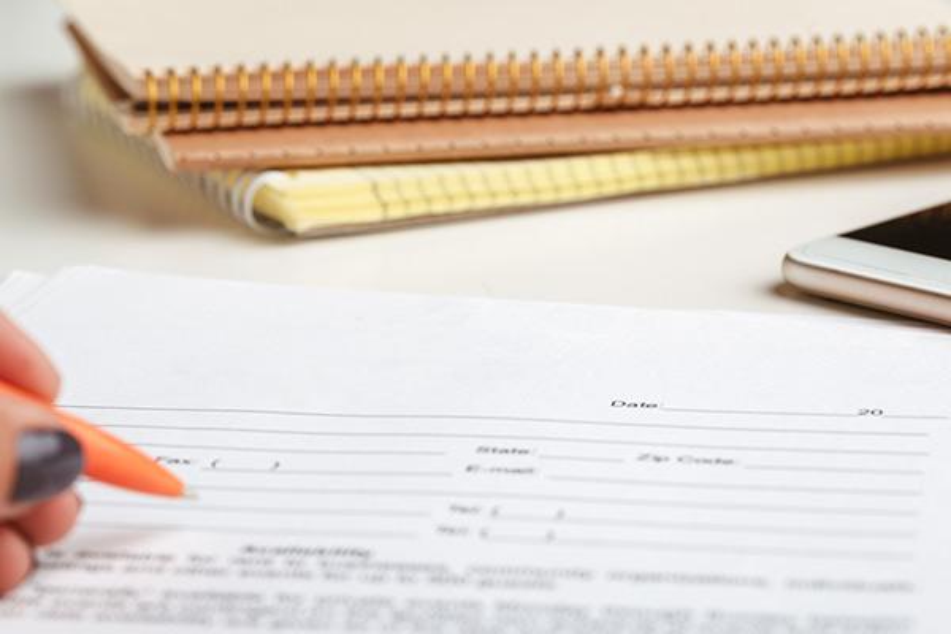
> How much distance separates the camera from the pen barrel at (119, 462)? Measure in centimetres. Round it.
45
